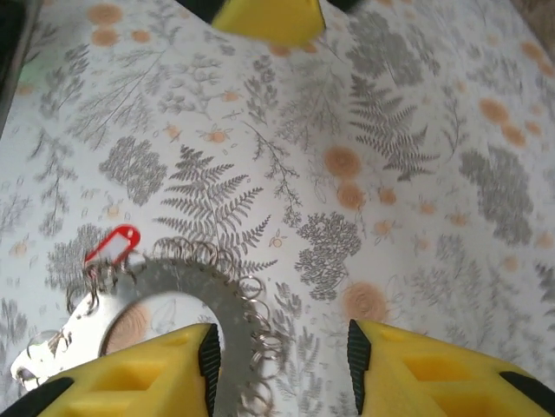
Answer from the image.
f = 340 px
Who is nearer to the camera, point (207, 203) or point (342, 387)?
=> Point (342, 387)
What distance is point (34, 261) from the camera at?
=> 25.9 centimetres
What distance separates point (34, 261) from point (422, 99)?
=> 44.1 centimetres
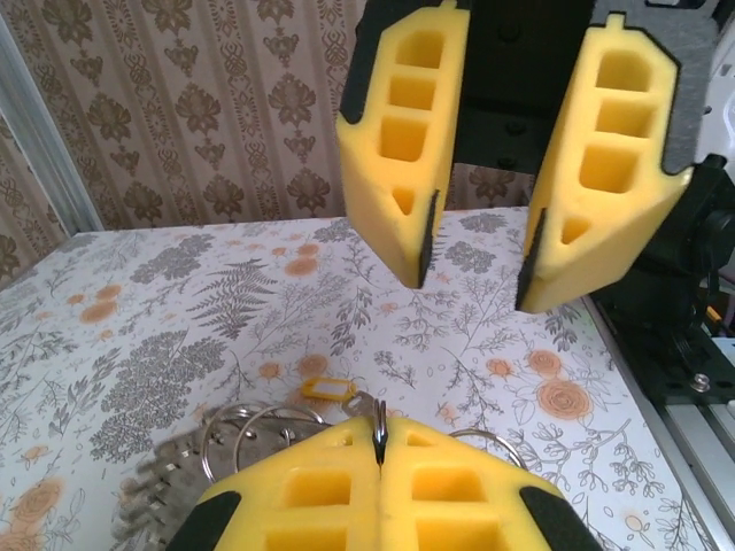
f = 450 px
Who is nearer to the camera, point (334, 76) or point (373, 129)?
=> Point (373, 129)
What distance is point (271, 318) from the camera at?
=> 47.1 centimetres
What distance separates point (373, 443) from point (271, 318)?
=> 40.7 centimetres
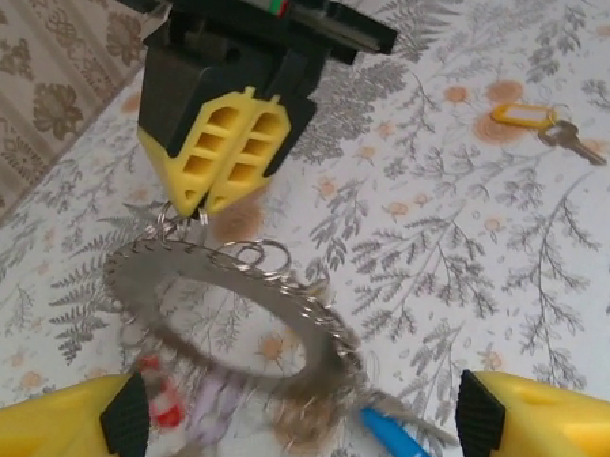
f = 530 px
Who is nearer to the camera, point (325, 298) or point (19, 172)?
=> Point (325, 298)
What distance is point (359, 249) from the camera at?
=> 37.8 centimetres
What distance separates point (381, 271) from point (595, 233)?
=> 13.5 centimetres
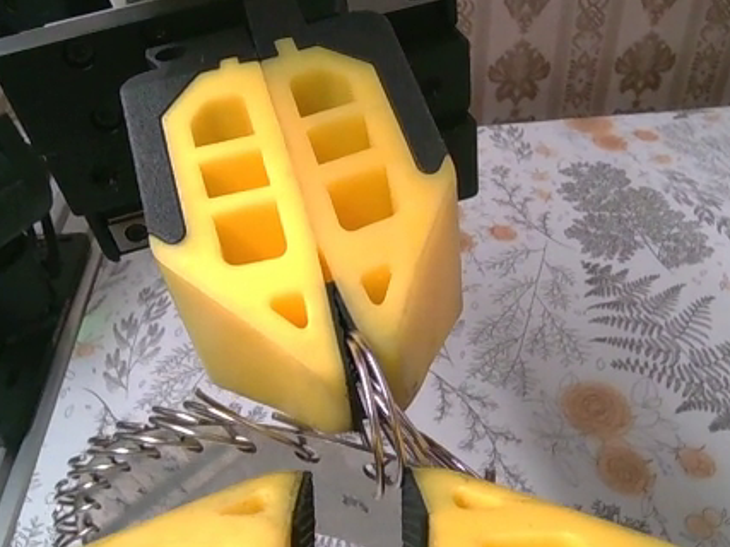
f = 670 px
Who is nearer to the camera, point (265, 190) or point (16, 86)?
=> Point (265, 190)
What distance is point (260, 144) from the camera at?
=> 11.2 centimetres
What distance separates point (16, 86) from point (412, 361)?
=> 9.6 centimetres
